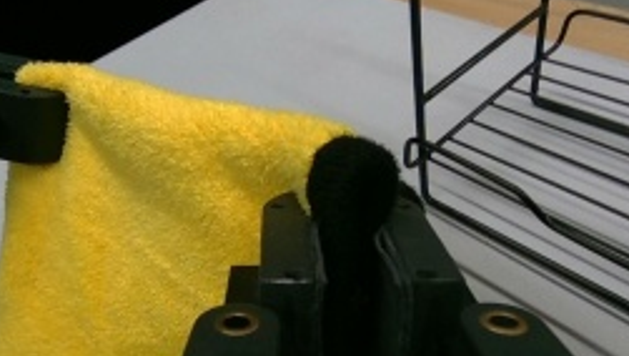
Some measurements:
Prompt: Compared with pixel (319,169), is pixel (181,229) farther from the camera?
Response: Yes.

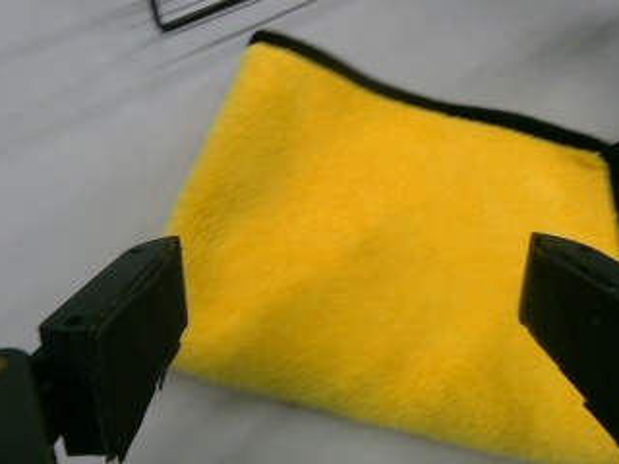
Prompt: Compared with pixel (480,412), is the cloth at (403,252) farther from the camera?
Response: Yes.

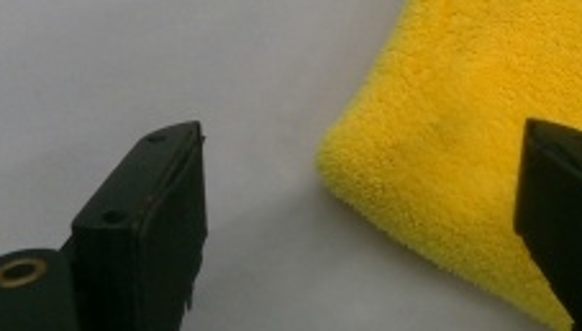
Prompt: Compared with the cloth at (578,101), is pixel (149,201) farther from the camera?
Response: No.

